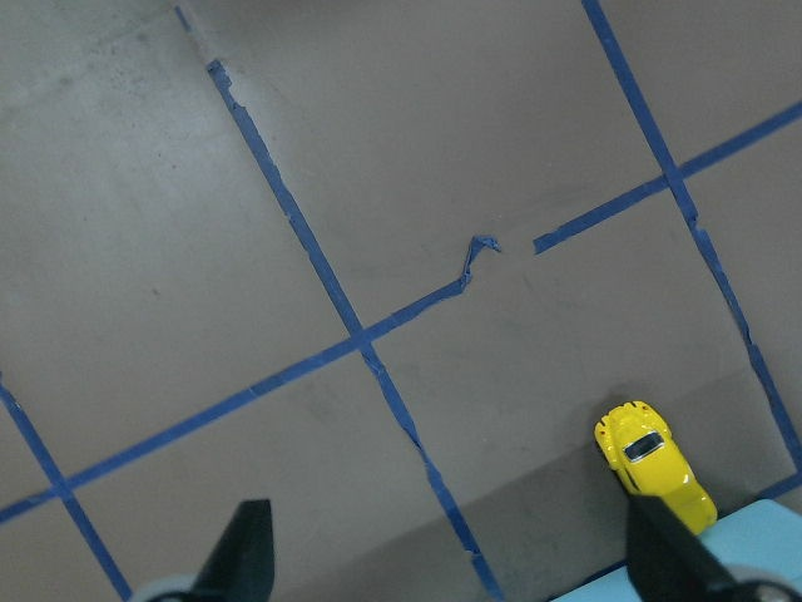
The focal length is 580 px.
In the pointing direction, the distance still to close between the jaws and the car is 22.2 centimetres.
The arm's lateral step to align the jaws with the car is 14.0 centimetres to the right.
